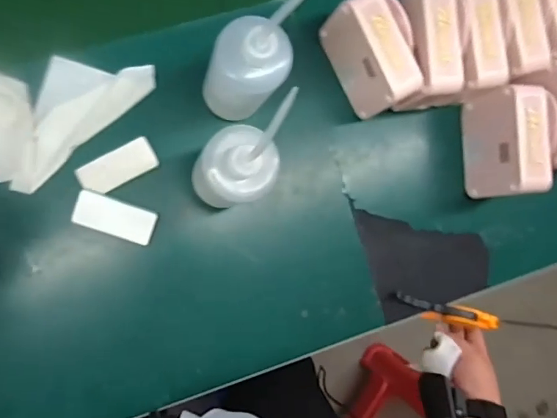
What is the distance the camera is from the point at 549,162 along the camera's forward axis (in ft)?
1.909

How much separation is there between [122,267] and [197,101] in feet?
0.733

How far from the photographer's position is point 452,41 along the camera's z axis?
1.851 ft

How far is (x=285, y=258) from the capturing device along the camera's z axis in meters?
0.606

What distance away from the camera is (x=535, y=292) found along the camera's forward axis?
5.574 ft

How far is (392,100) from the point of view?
0.553 metres

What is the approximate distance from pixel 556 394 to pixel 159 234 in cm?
150.4

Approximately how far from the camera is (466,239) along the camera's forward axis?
664mm

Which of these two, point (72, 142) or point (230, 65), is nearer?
point (230, 65)

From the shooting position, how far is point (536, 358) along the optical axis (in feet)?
5.187

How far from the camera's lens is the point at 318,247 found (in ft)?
2.022

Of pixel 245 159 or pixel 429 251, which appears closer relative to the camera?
pixel 245 159

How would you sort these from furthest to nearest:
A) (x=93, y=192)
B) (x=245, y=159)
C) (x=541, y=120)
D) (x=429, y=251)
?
(x=429, y=251), (x=541, y=120), (x=93, y=192), (x=245, y=159)

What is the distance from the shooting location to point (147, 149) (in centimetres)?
55.4

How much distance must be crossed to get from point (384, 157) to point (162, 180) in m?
0.293

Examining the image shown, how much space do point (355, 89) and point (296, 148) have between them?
10.2 centimetres

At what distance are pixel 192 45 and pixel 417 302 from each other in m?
0.428

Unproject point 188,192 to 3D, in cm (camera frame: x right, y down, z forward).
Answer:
(-11.2, -2.1, 57.5)

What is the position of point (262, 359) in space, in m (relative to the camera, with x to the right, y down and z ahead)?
(-0.022, 0.186, 0.585)

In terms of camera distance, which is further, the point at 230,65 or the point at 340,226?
the point at 340,226

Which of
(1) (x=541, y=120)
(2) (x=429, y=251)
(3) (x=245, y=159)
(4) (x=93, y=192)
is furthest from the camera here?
(2) (x=429, y=251)

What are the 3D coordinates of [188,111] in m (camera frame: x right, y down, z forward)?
(-0.110, -0.118, 0.569)

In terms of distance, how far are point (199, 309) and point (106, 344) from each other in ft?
0.407
